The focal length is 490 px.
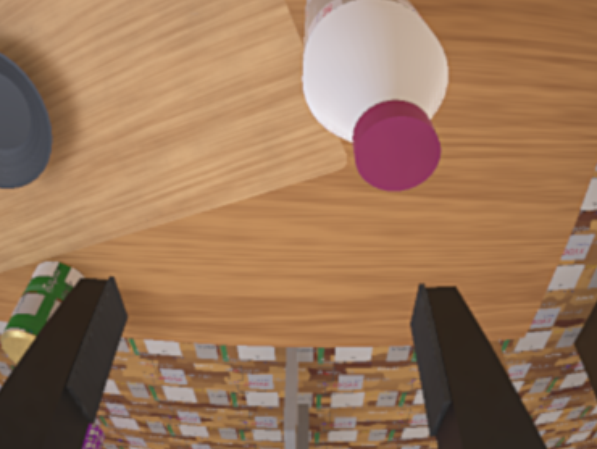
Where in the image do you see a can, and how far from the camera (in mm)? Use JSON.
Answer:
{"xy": [37, 306], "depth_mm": 452}

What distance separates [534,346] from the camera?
1.944m

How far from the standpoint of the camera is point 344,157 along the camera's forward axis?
0.415 metres

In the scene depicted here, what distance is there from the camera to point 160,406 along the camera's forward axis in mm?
2286

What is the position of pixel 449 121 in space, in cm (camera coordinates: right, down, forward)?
(12.6, -8.4, 39.0)

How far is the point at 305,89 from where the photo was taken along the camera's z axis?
0.707ft

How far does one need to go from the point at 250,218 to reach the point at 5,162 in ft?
0.809

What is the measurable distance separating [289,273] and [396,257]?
0.109 m

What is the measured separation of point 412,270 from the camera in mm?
500

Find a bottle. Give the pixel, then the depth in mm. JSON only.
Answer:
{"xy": [373, 73], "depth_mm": 178}

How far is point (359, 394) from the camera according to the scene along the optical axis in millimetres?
2151

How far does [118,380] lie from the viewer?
215.6 centimetres

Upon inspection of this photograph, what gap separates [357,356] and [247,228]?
160.2 centimetres

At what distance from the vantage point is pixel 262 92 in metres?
0.378

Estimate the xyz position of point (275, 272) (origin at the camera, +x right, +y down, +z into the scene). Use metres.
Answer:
(-0.024, 0.049, 0.504)
